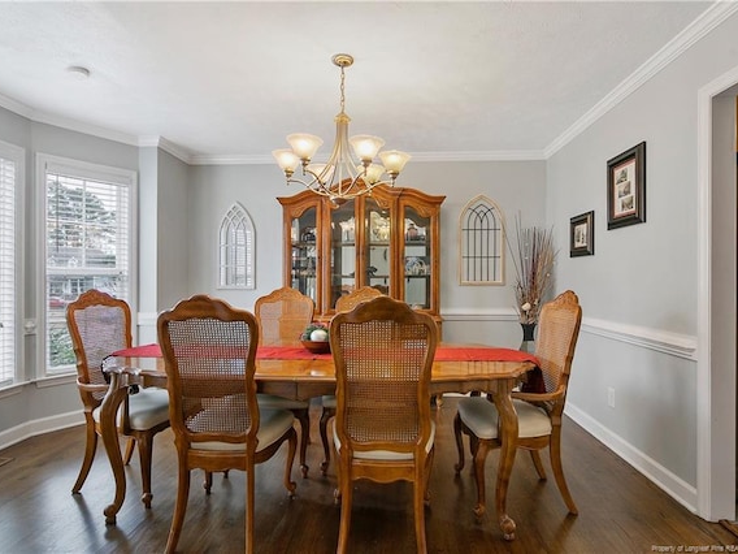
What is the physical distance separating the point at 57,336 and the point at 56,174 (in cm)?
131

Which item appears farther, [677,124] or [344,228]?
[344,228]

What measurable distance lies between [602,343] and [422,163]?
2.36 metres

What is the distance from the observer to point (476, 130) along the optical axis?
357 cm

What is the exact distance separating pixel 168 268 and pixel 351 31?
2936 millimetres

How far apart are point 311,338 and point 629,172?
2.32 metres

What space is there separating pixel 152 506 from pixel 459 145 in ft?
11.9

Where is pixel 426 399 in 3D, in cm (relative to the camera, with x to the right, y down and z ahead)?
(24, 50, 169)

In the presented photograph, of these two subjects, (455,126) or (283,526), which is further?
(455,126)

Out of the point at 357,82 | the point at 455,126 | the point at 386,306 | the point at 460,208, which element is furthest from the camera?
the point at 460,208

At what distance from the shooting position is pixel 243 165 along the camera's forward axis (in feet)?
14.5

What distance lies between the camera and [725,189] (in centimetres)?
201

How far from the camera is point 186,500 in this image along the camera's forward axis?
70.5 inches

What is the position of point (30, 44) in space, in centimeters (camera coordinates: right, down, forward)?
(-188, -129, 233)

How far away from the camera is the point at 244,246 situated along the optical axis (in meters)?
4.41

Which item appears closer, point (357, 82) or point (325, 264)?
point (357, 82)

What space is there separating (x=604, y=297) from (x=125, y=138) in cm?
426

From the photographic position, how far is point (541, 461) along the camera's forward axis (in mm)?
2517

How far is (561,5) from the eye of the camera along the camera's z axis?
1.91m

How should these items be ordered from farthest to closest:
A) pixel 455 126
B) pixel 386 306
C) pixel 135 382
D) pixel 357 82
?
pixel 455 126, pixel 357 82, pixel 135 382, pixel 386 306

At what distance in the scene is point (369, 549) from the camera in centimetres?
181

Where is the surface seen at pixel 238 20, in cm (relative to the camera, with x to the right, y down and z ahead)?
(-64, -127, 206)

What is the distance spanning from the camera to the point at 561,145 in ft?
12.4
